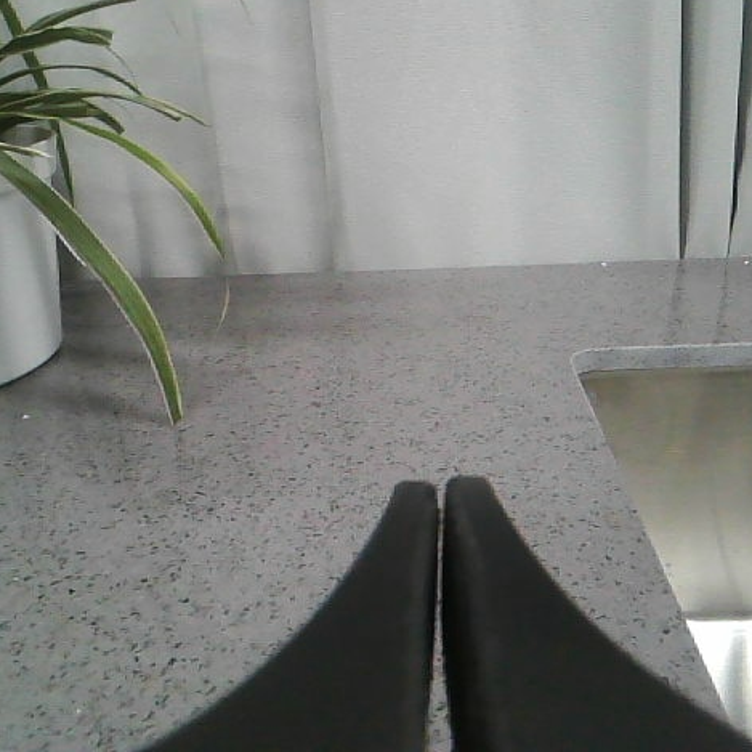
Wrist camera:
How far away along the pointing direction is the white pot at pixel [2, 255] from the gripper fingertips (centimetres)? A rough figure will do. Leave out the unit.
32
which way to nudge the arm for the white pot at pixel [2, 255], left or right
left
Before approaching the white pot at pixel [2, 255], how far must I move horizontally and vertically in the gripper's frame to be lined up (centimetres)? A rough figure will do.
left 23 / down 5
